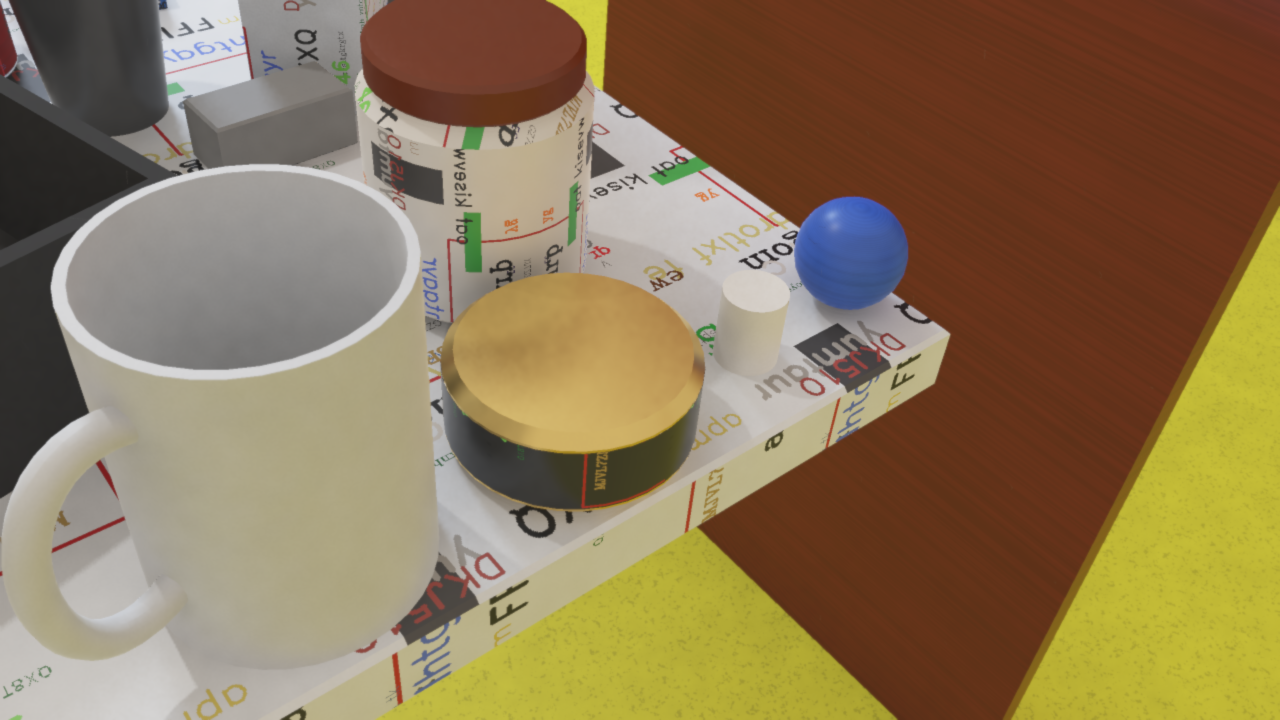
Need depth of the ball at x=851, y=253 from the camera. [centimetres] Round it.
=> ~43cm
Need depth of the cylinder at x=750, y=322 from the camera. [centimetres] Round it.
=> ~41cm
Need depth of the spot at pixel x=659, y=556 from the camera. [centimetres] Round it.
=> ~114cm
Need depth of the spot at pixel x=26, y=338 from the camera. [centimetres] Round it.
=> ~34cm
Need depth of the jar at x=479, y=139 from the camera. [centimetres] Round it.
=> ~38cm
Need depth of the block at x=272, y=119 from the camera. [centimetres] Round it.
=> ~48cm
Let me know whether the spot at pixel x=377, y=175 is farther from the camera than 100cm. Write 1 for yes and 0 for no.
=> 0
